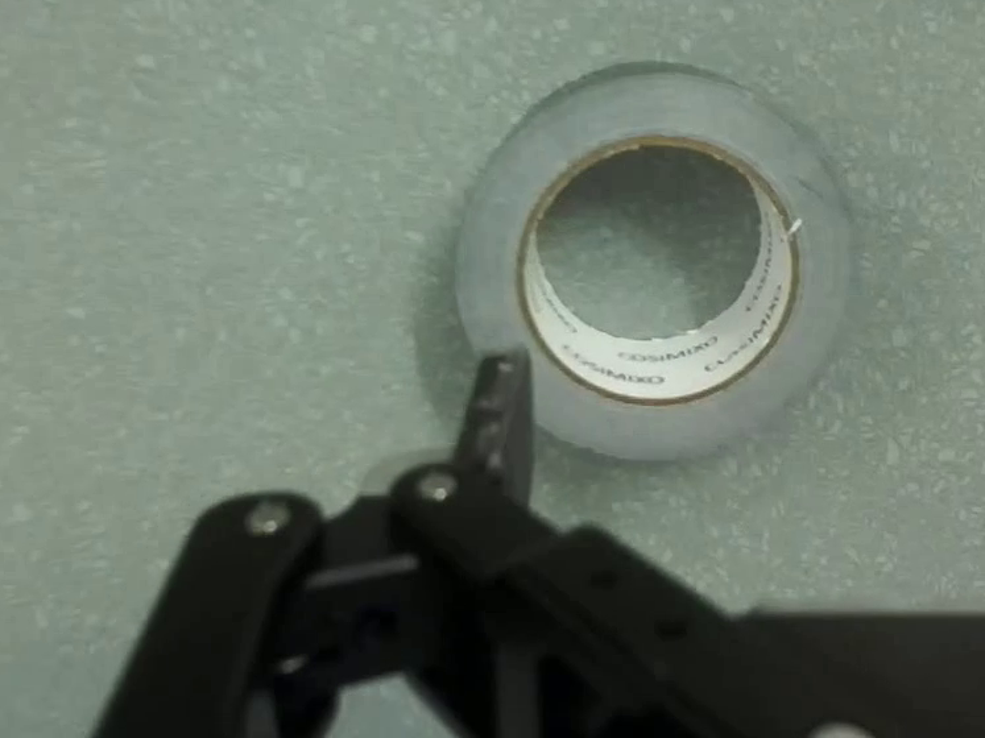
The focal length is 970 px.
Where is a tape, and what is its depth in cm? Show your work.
Position in the image: (646, 399)
Opposite edges: (516, 125), (791, 399)
Span in the image = √((791 - 516)² + (399 - 125)²) = 388 px
Actual span ≈ 11.5 cm
Depth = focal length × actual span / span in the image = 970 × 11.5 / 388 = 28.8 cm
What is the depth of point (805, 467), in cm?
35.6
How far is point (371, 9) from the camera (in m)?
0.314
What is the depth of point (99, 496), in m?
0.361
